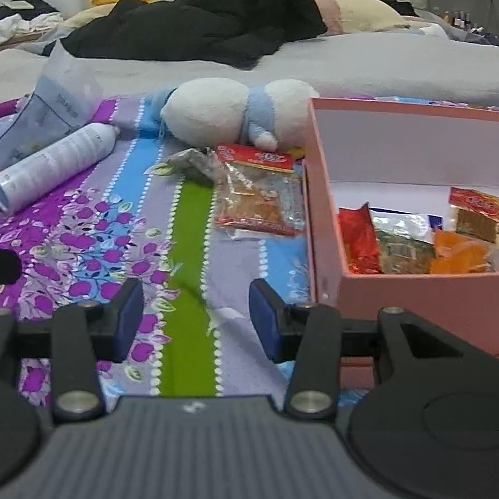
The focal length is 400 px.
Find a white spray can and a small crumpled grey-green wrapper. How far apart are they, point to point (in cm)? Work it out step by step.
White spray can: at (54, 166), depth ≈ 53.0 cm
Small crumpled grey-green wrapper: at (194, 163), depth ≈ 51.4 cm
Offset in the image plane ≈ 19.5 cm
Depth offset = 53.0 - 51.4 = 1.6 cm
Straight-line distance = sqrt(offset in the image plane^2 + depth offset^2) = sqrt(19.5^2 + 1.6^2) = 19.6 cm
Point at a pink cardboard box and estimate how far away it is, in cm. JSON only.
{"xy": [473, 295], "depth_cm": 19.4}
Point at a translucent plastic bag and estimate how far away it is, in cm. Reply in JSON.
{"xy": [39, 124], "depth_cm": 52.1}
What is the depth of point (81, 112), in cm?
59.1
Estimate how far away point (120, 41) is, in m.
0.838
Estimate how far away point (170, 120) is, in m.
0.575
